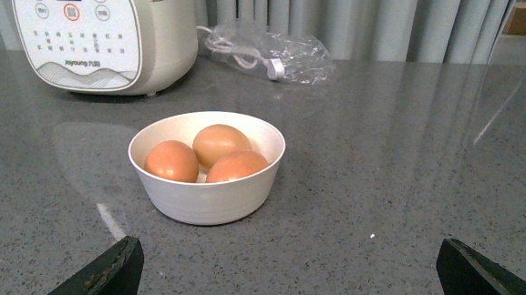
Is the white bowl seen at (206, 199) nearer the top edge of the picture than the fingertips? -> Yep
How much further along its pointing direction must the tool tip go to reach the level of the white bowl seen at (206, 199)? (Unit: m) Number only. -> 0.121
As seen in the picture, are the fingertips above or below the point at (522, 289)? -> Above
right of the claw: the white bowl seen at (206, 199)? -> Nope
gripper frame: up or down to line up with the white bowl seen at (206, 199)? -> down
